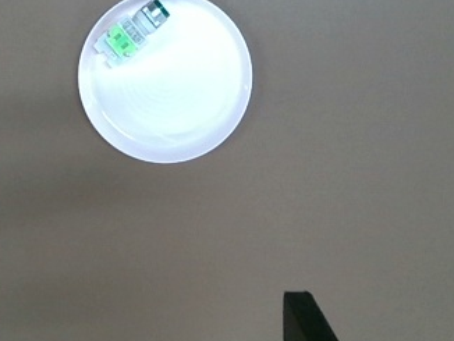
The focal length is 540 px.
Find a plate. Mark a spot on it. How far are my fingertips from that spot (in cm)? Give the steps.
Where the fingertips would meet: at (124, 304), depth ≈ 16.4 cm
Plate: at (165, 106), depth ≈ 59.1 cm
Ahead = object depth − fingertip depth = 59.1 − 16.4 = 42.7 cm
Right of the fingertips ≈ 1.6 cm
Down from the fingertips ≈ -6.1 cm
Distance = √(ahead² + right² + down²) = √(42.7² + 1.6² + (-6.1)²) = 43.2 cm
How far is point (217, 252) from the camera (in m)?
0.62
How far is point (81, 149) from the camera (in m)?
0.60
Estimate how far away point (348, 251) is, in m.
0.61
